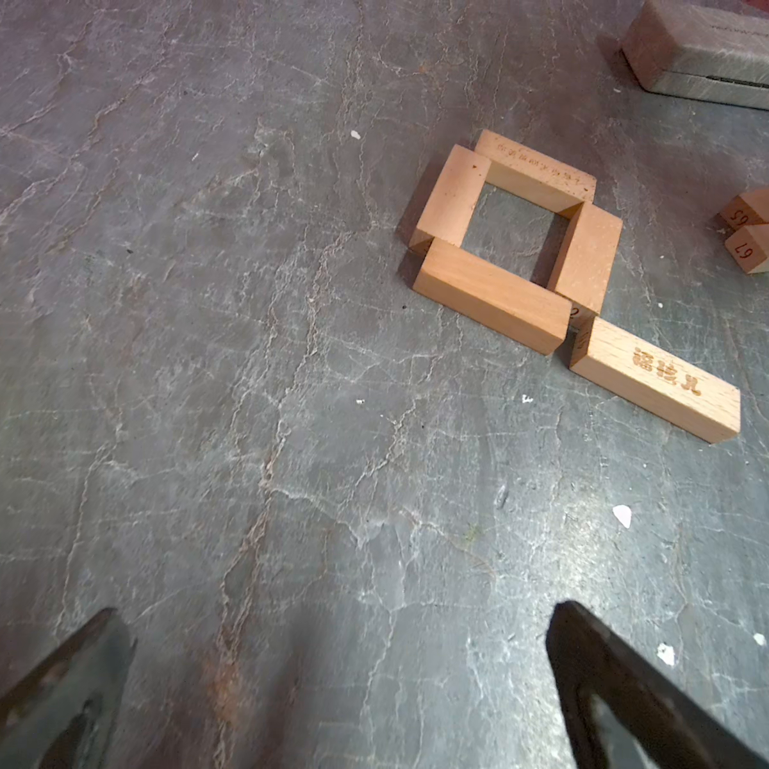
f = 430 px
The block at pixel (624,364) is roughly 2.9 centimeters across.
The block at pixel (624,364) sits 20.8 centimeters from the camera.
